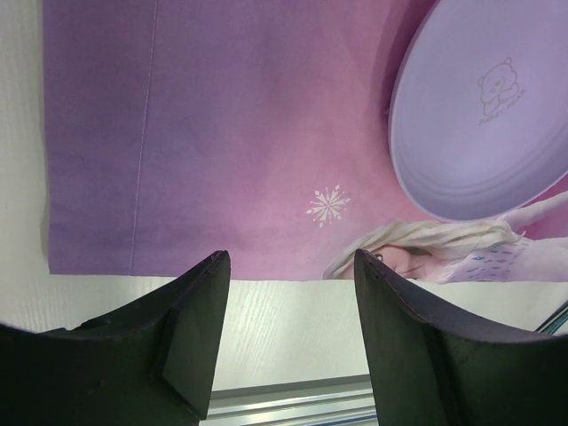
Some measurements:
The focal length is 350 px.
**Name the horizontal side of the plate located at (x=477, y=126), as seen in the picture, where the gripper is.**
Left

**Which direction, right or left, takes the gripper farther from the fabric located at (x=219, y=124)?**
Right

